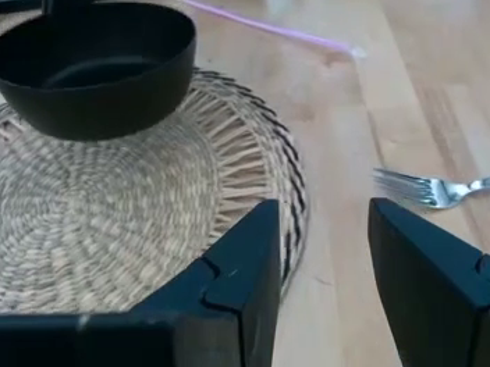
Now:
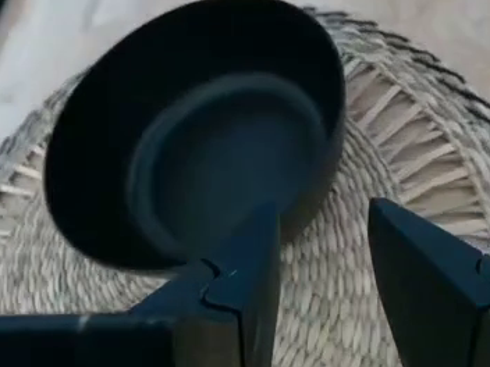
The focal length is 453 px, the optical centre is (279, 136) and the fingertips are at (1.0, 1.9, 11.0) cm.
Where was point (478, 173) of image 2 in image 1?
[268, 163]
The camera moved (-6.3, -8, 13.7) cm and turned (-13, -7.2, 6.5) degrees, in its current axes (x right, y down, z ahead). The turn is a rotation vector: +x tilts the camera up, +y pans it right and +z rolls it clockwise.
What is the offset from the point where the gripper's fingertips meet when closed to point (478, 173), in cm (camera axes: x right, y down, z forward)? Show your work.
Same point in image 1: (268, 163)
Lens distortion: small
Corrected for the turn = (268, 163) rotated by (13, 7.2, -6.5) degrees = (323, 57)
Shift in x = 323 − 478 = -155 px
Pixels from centre = 323 − 279 = 44 px
Depth = (focal length × move right − pixels from centre × move ahead) / shift = (453 × (-6.3) − 44 × 13.7) / (-155) = (-2853.9 − 602.8) / (-155) = -3456.7 / (-155) = 22.3 cm
Right of the camera = (x − centre x) × depth / focal length = (478 − 279) × 22.3 / 453 = 9.8 cm
Down from the camera = (y − centre y) × depth / focal length = (173 − 136) × 22.3 / 453 = 1.8 cm
Offset = (right, down, depth) − fingertips = (9.8, 1.8, 22.3) − (1.0, 1.9, 11.0) = (8.8, -0.1, 11.3) cm
Between the fingers? no
